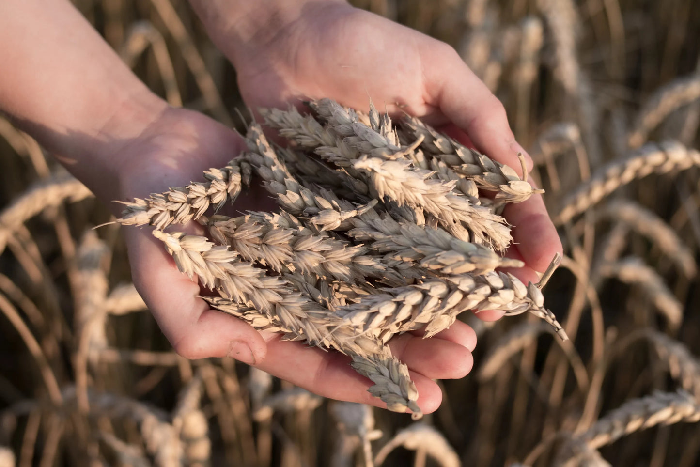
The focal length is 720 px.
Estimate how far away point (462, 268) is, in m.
0.226
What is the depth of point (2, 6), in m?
0.315
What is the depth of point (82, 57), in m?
0.334
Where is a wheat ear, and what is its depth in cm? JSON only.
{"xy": [287, 314], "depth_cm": 25.3}
